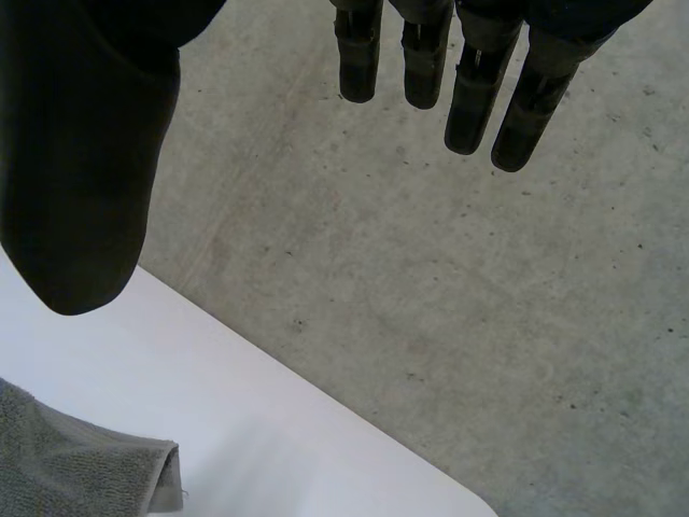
Operator: Measure the surface at (457, 451) to the surface at (587, 470), straight line. (in centimetres) Number only.
Robot: 20.1
Operator: What depth does the camera see the surface at (630, 376) at in centimetres? Number only.
Robot: 63.8
Operator: How far back from the lens is the surface at (587, 470) in centimetres? Number only.
Robot: 66.3
Operator: Work out how far the surface at (451, 303) is from the camera's viewpoint. (in centimetres) Number only.
Robot: 67.3
Operator: How far is the surface at (422, 205) from where the picture was taken in centimetres? Number only.
Robot: 66.6
Operator: What's the z-distance of the surface at (605, 497) from the camera in centimetres? Number only.
Robot: 66.3
Operator: I need the actual distance from the surface at (451, 303) to the surface at (605, 497), not the on-screen one. (in centimetres) Number only.
Robot: 39.0
